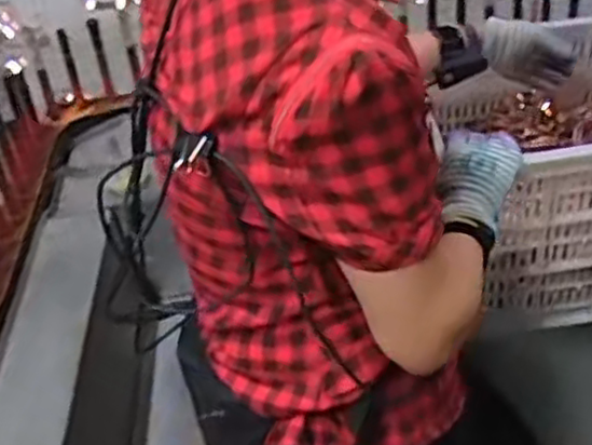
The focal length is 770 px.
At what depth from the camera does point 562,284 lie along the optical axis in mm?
962

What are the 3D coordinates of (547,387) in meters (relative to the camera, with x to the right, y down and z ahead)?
(0.401, 0.263, 1.207)

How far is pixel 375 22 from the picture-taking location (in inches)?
21.19

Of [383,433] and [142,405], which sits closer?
[383,433]

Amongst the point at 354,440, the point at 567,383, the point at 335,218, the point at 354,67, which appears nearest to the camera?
the point at 354,67

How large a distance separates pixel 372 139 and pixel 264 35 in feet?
0.355

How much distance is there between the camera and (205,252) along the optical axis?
2.279 feet

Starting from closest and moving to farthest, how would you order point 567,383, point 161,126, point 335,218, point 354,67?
point 354,67
point 335,218
point 161,126
point 567,383

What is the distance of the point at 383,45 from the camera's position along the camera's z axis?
0.529m

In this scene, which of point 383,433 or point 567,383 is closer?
point 383,433

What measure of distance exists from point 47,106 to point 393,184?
776 mm

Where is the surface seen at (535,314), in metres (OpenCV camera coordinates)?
(0.315, 0.121, 0.992)

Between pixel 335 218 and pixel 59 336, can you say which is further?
pixel 59 336

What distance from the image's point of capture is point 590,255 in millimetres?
936

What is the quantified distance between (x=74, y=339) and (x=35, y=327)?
54 mm

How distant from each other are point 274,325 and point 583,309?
0.485 meters

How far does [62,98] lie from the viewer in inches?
47.68

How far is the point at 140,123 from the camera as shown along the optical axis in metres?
0.683

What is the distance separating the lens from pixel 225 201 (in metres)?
0.636

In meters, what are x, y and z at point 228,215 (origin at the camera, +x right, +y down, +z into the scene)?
(-0.056, -0.006, 0.643)

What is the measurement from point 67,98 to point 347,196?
30.56 inches

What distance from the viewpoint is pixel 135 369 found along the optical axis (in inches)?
36.63

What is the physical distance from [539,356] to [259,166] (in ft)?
2.491
